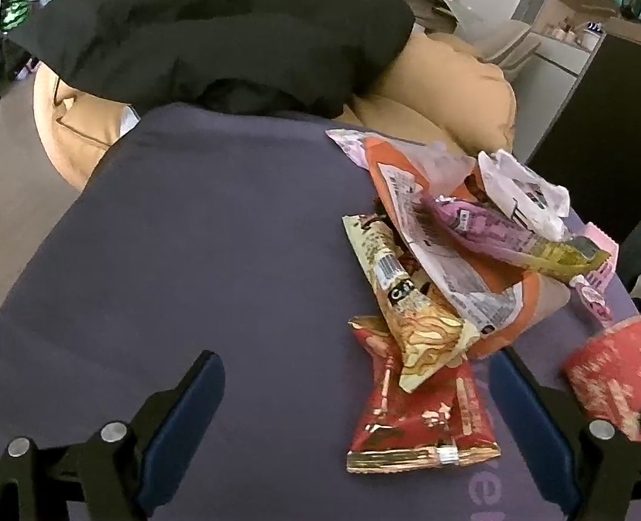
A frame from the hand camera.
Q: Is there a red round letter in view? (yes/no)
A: no
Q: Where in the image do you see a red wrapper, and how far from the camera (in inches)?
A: x=420, y=418, 6 in
